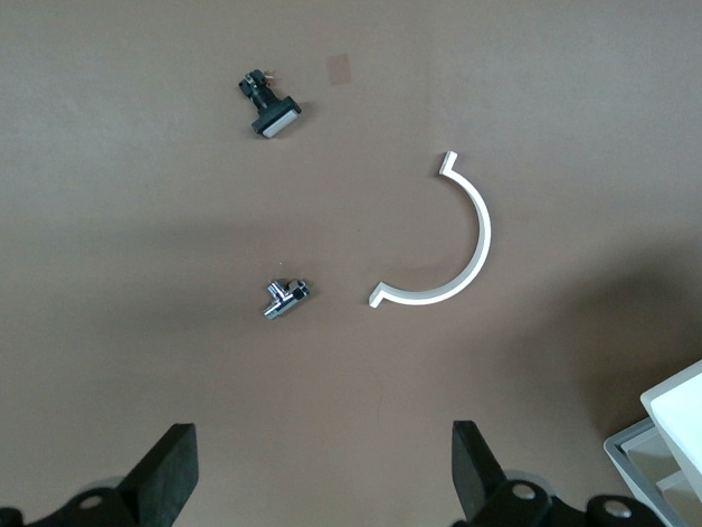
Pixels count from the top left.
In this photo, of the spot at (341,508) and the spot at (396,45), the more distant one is the spot at (341,508).
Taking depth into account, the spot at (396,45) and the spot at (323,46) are 7.6 centimeters apart.
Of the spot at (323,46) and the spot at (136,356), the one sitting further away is the spot at (136,356).
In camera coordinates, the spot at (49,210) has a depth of 50.3 centimeters.
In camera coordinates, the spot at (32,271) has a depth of 52.1 centimeters.
